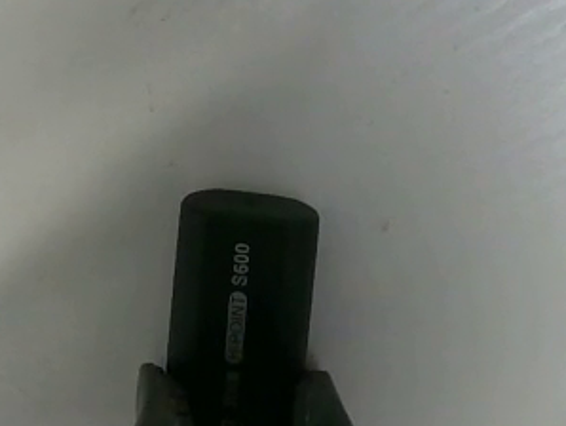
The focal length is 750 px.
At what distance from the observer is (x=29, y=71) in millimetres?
127

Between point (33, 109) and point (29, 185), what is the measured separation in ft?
0.047

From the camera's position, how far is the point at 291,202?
0.428 feet

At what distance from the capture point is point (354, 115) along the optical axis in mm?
127

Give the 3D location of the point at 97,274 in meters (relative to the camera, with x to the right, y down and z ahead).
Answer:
(-0.035, 0.012, 0.141)

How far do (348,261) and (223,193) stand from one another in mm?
26

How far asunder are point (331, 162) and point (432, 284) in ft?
0.098

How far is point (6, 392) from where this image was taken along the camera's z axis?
0.504 ft

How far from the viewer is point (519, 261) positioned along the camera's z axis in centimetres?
13.5

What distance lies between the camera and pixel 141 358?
148 mm

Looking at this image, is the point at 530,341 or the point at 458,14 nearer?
the point at 458,14

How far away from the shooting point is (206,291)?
0.127 metres

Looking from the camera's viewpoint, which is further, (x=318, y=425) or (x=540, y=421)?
(x=540, y=421)

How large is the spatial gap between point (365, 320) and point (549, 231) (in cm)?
3.7

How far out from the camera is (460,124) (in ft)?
0.414

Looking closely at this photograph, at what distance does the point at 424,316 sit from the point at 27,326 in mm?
78

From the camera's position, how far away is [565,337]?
0.140 m

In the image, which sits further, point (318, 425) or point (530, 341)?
point (530, 341)

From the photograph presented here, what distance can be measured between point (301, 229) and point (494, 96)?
3.8 cm

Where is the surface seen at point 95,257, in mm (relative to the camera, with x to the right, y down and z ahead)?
(-35, 9, 140)

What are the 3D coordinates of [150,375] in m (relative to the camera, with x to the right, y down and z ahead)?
(-0.024, 0.030, 0.135)
